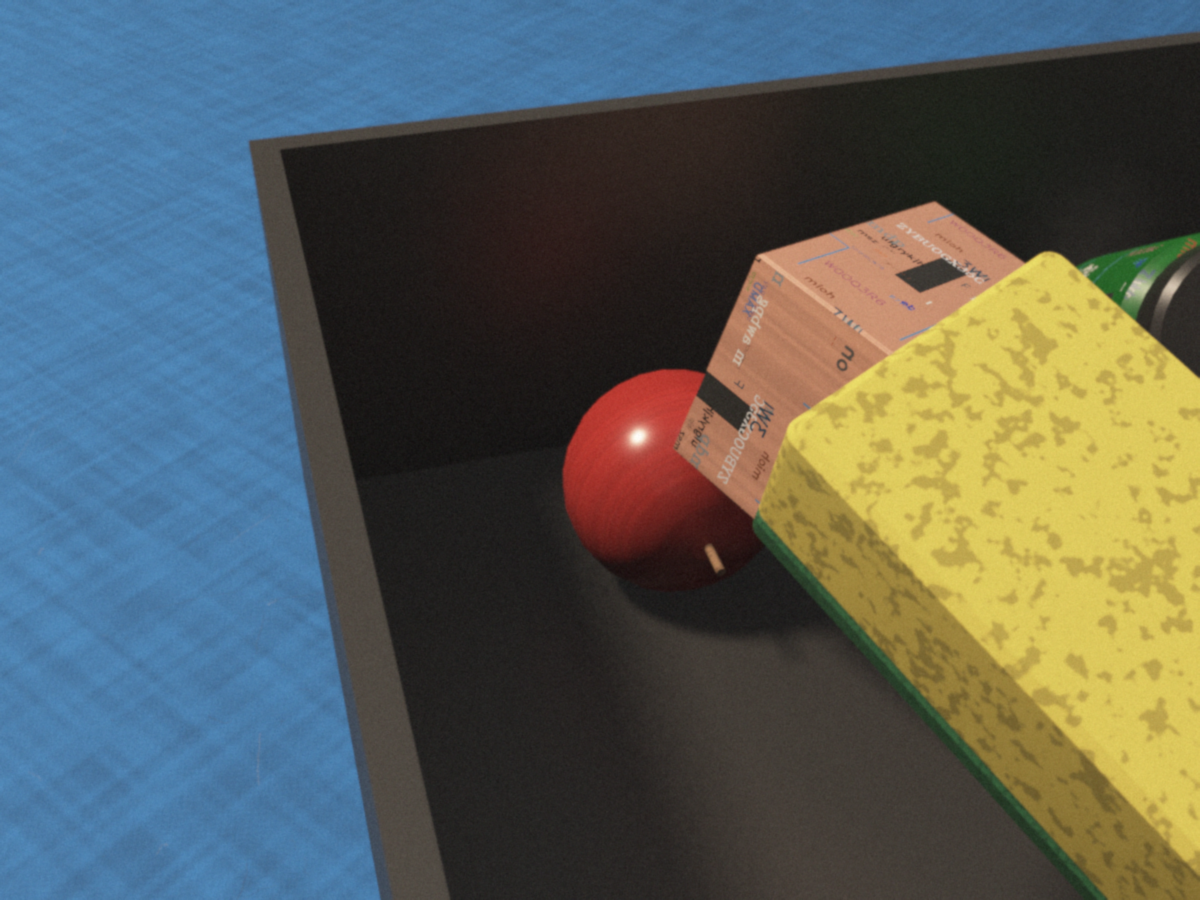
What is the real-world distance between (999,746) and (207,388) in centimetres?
33.7

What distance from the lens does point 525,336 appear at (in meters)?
0.433

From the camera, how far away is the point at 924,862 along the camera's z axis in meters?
0.337

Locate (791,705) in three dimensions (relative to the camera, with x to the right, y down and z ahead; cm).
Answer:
(5.1, 6.9, 37.5)

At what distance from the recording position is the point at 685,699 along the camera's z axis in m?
0.377

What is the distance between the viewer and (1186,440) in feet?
0.801

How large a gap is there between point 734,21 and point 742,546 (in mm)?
464

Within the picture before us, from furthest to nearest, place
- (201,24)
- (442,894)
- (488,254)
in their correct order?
1. (201,24)
2. (488,254)
3. (442,894)

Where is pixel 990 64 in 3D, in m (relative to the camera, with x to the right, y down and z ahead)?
(0.118, -0.116, 0.421)

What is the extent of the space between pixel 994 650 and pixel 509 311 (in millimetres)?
235

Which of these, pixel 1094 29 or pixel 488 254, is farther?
pixel 1094 29

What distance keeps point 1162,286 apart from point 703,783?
172mm

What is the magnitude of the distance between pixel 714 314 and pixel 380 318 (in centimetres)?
10.7

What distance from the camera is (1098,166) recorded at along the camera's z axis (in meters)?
0.455

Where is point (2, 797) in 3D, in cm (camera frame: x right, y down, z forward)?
(-15.1, 8.8, 35.4)

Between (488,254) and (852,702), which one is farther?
(488,254)

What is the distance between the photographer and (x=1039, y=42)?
29.29 inches

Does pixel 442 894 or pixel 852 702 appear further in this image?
pixel 852 702

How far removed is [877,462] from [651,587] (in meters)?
0.163

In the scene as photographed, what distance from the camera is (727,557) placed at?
15.08 inches

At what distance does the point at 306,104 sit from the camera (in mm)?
679

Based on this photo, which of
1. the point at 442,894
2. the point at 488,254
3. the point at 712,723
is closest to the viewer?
the point at 442,894

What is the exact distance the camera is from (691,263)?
43.4 cm
